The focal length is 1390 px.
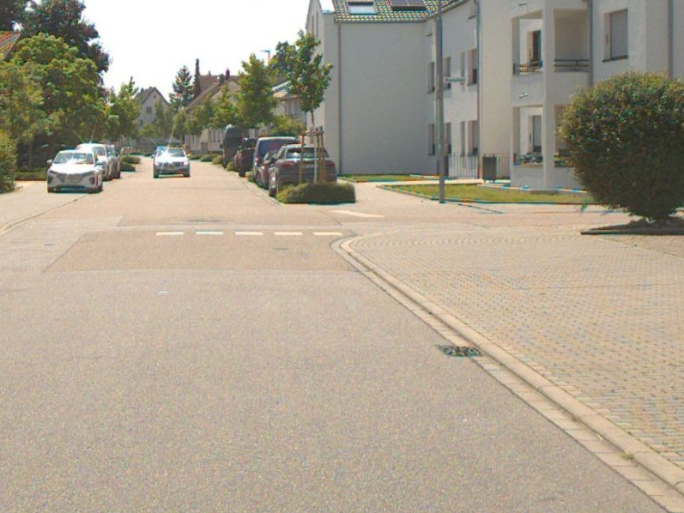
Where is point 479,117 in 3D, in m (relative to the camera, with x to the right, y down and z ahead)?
(5.61, -5.45, 56.87)

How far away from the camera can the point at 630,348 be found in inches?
423

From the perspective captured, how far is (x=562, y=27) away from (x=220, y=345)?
38.1 metres

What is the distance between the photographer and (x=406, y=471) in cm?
678

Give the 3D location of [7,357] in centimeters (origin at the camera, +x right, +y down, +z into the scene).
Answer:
(-255, 74, 1050)

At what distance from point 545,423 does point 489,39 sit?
4933cm

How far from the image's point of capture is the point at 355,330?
12.0m

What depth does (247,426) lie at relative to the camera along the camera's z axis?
25.6 ft

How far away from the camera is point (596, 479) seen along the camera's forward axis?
6892 millimetres

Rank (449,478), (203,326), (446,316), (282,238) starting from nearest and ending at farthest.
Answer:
1. (449,478)
2. (203,326)
3. (446,316)
4. (282,238)

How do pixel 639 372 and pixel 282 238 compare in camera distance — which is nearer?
pixel 639 372

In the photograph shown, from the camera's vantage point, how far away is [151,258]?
62.9 feet

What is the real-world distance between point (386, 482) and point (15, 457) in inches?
75.4

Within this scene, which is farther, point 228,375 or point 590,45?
point 590,45

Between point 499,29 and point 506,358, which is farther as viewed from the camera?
point 499,29

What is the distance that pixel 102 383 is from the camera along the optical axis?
9129mm

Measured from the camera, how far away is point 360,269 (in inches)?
702

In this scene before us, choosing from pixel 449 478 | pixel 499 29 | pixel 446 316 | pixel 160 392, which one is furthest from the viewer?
pixel 499 29

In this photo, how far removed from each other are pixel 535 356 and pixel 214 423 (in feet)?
10.7

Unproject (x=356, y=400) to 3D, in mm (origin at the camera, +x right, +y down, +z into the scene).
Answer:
(84, 849, 8712)

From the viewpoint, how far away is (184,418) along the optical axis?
810 cm

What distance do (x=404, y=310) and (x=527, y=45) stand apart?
124ft

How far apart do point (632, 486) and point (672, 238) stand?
1545cm
